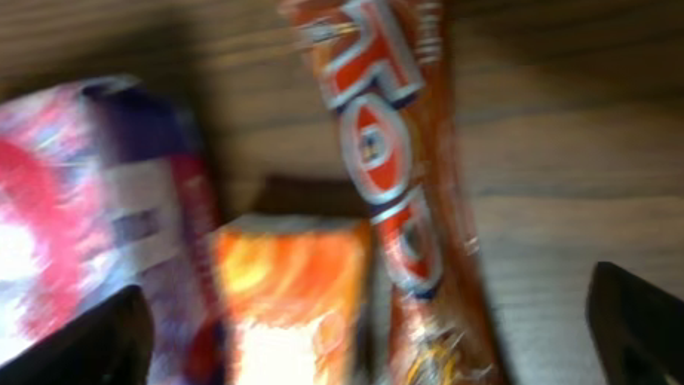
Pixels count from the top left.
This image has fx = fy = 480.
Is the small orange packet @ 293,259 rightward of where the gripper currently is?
no
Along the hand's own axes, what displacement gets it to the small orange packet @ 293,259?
left: 0.8 inches / down: 1.1 inches / forward: 2.1 inches
